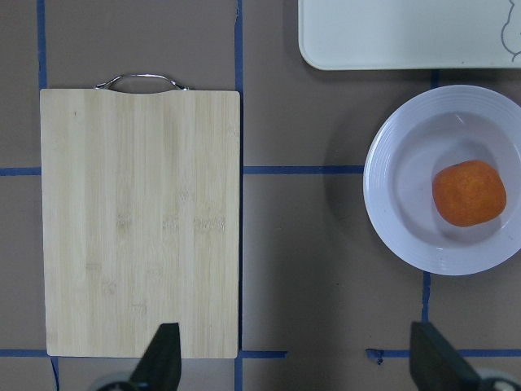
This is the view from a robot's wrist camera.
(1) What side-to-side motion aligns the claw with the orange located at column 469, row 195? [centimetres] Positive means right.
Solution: 20.8
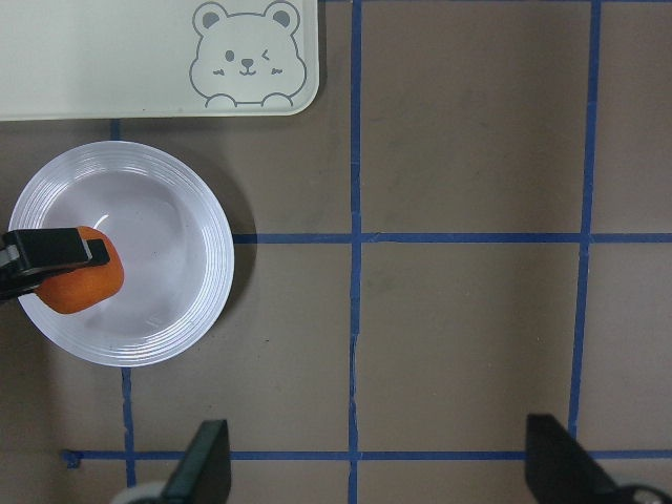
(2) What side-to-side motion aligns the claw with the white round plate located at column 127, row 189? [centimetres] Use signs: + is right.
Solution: -22.0
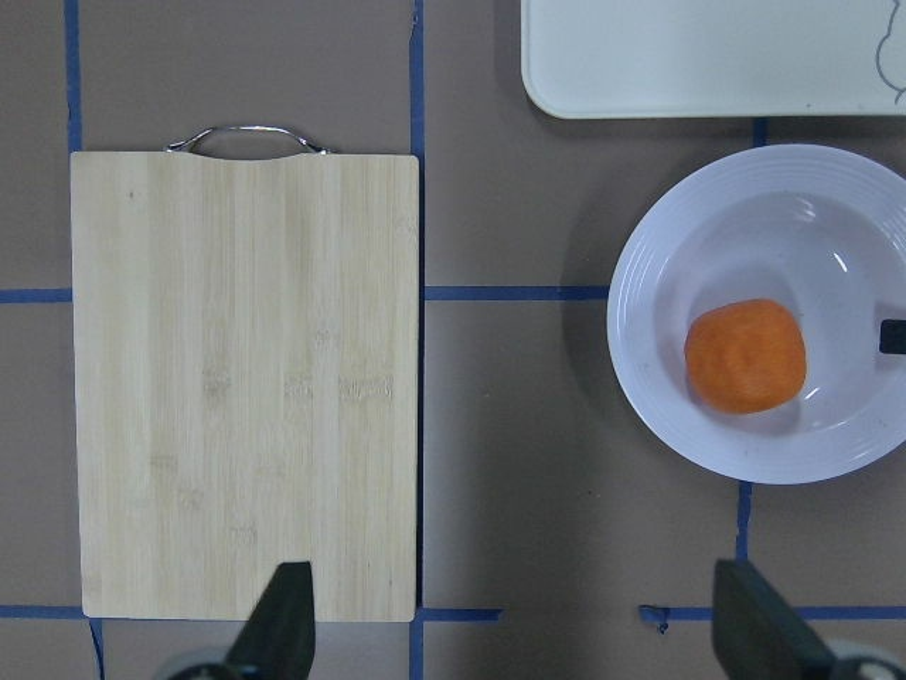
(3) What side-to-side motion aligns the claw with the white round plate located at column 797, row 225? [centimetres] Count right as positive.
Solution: 22.2
